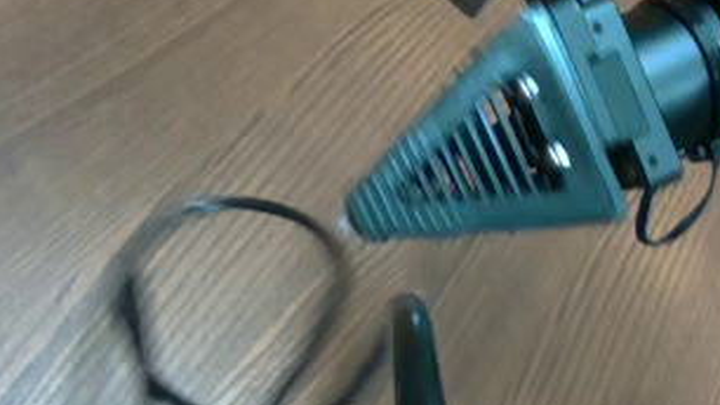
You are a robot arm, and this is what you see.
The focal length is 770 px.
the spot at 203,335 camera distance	520 mm
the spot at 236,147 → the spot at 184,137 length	38 mm
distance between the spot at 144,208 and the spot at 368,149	181 mm
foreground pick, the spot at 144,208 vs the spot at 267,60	the spot at 144,208
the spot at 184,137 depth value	593 mm
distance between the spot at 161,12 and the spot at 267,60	90 mm
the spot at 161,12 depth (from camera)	647 mm
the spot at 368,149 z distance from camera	633 mm
